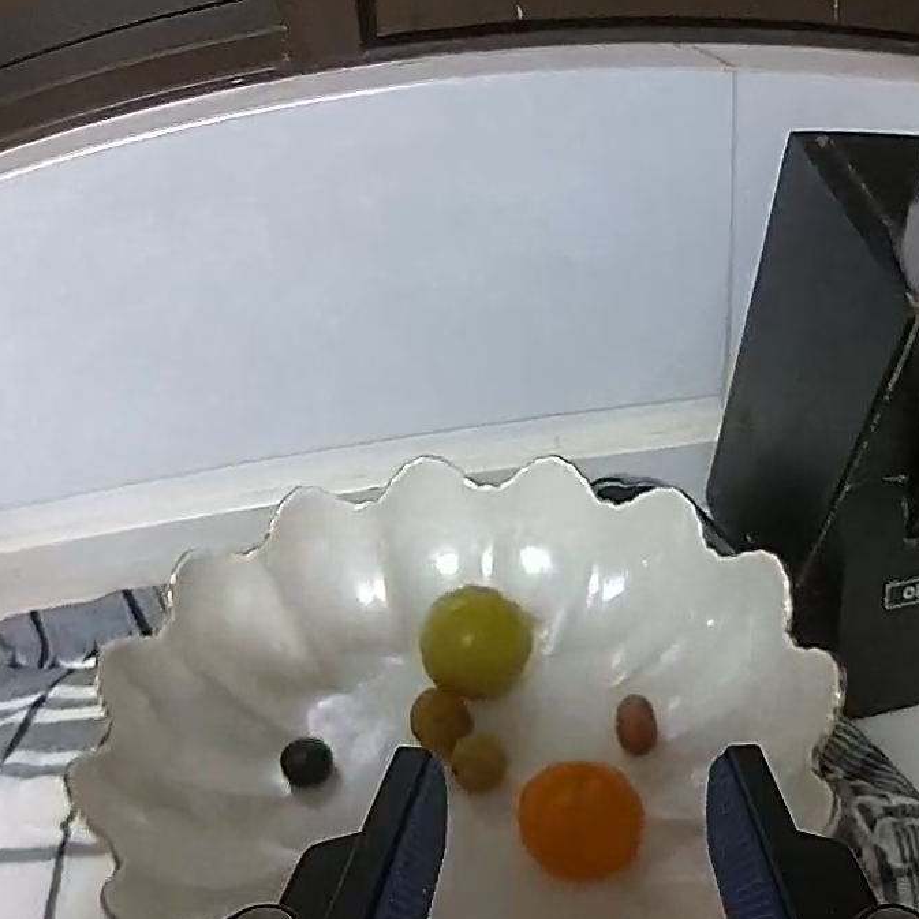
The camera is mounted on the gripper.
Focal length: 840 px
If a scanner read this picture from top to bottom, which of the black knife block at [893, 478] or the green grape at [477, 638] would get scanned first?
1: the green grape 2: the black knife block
2

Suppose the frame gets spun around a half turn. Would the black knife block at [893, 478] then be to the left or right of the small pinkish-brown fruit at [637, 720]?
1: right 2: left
2

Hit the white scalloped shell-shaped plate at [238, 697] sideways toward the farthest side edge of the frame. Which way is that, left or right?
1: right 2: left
1

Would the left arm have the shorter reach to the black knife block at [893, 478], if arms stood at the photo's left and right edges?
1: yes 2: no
2

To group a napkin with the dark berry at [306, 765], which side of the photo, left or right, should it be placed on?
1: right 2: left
2

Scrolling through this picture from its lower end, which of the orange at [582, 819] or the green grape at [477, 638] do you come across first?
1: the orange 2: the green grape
1

